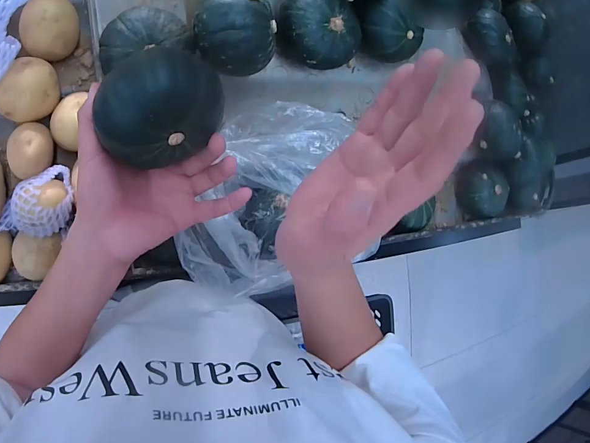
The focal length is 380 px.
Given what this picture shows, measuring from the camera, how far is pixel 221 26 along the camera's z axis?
314 mm

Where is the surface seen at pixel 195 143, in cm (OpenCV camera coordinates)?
(-6.6, -5.3, 24.3)

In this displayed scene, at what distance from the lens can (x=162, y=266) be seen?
15.97 inches

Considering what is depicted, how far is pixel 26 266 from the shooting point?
33.2 centimetres

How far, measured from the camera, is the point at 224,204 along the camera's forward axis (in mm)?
300

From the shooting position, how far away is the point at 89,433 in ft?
0.540

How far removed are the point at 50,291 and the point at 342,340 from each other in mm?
248

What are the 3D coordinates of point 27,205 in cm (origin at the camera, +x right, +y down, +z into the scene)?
(-25.2, -1.7, 29.3)

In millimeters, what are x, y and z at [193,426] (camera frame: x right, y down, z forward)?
(-53, 121, 192)

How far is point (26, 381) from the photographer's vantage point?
0.814 feet

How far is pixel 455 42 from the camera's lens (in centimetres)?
52.4

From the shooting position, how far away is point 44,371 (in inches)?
9.85

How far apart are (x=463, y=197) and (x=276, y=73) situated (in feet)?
1.250

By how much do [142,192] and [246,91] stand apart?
21.1cm

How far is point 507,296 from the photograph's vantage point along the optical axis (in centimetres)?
196.0
